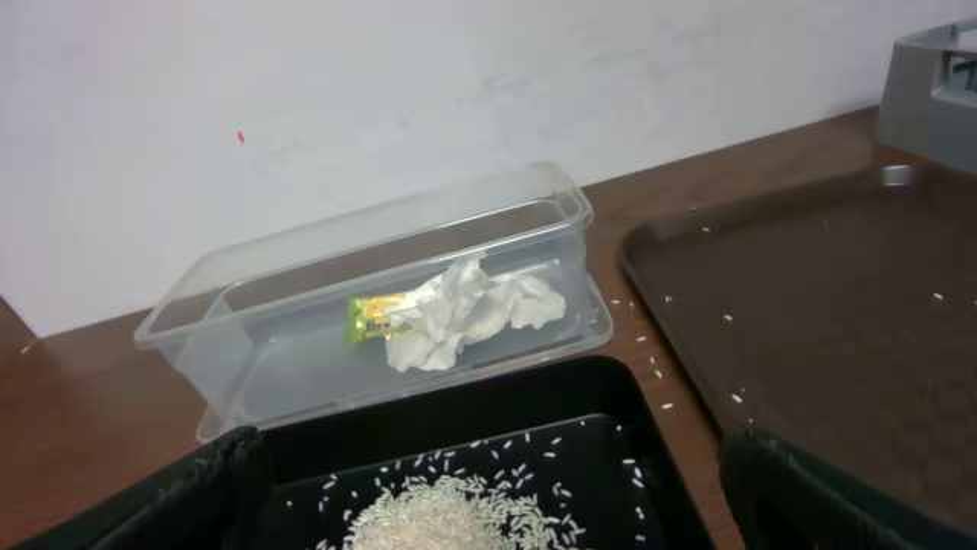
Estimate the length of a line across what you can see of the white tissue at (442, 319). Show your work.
Actual span ≈ 12.1 cm
Edges: (387, 345), (536, 278)
Span in pixels = √((536 − 387)² + (345 − 278)²) = 163 px
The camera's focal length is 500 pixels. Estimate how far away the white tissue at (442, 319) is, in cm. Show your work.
Distance from the camera = focal length × actual span ÷ span in pixels = 500 × 12.1 ÷ 163 = 37.1 cm
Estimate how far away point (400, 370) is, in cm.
37.3
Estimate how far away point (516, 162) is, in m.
0.600
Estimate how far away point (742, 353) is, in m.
0.321
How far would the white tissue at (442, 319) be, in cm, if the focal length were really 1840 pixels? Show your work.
Distance from the camera = focal length × actual span ÷ span in pixels = 1840 × 12.1 ÷ 163 = 136.6 cm
